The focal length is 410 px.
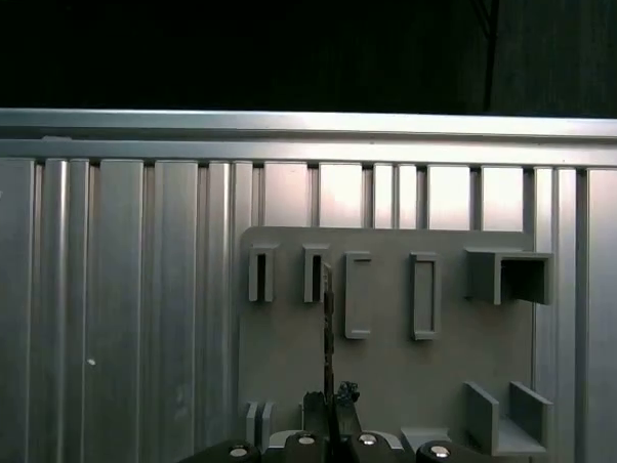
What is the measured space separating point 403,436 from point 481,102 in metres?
1.033

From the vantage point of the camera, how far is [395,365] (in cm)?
28.4

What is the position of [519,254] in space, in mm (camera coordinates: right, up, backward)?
(130, -14, -252)

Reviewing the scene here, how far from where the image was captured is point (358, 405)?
0.283m

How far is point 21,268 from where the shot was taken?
0.283m

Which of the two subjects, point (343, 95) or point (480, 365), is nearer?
point (480, 365)

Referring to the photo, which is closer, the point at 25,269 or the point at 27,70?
the point at 25,269

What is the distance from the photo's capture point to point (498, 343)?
0.287 meters

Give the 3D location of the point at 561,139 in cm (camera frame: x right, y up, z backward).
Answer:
(18.5, 6.7, -30.0)

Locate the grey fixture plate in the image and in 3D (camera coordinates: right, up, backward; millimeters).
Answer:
(383, 366), at (53, -95, -284)

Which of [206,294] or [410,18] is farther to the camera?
[410,18]

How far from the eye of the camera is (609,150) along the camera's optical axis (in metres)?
0.302

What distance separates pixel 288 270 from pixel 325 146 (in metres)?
0.093

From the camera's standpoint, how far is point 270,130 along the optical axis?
293 mm

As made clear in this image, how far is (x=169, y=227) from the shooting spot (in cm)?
29.0

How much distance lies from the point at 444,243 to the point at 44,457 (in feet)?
1.064

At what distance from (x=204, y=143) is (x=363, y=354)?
0.616 ft

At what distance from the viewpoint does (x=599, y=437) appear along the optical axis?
293 mm
